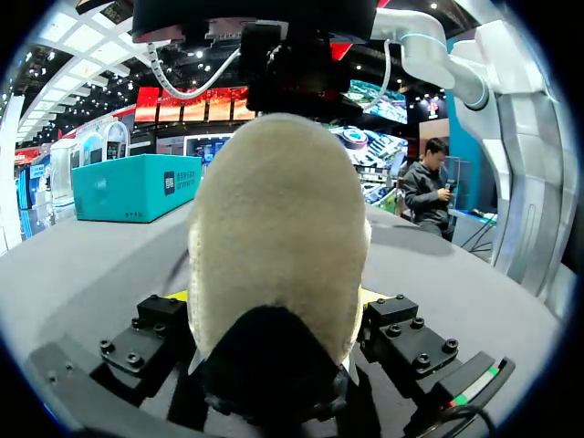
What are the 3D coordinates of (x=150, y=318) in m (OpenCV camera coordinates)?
(-0.066, 0.049, 0.067)

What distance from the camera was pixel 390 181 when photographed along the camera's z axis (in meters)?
2.505

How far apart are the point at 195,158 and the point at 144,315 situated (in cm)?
59.5

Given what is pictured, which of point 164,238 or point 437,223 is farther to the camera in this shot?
point 437,223

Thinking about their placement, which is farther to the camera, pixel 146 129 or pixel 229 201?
pixel 146 129

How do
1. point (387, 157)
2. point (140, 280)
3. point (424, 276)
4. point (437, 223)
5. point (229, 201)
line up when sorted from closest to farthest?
point (229, 201), point (140, 280), point (424, 276), point (437, 223), point (387, 157)

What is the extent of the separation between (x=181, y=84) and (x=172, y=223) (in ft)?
19.671

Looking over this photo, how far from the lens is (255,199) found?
6.8 cm

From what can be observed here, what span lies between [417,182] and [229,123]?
16.797 feet

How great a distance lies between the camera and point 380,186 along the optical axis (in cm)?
250.2

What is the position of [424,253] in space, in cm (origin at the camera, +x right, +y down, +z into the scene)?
(21.9, 5.5, 24.4)

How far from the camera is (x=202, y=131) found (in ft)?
15.691

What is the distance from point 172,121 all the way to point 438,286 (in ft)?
20.484

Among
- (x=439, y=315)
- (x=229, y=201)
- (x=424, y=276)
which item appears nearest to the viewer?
(x=229, y=201)

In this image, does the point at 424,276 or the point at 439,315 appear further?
the point at 424,276

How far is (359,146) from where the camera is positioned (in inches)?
95.30

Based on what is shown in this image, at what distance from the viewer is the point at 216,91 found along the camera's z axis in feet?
14.413

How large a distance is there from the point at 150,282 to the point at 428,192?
1705 millimetres

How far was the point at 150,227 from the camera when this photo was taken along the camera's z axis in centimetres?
30.0

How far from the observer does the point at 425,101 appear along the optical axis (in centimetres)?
316.0

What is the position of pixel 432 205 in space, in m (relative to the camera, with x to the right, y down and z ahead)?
(1.145, -0.101, 1.186)

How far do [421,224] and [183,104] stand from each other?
19.886 feet

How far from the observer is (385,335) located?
6.5cm
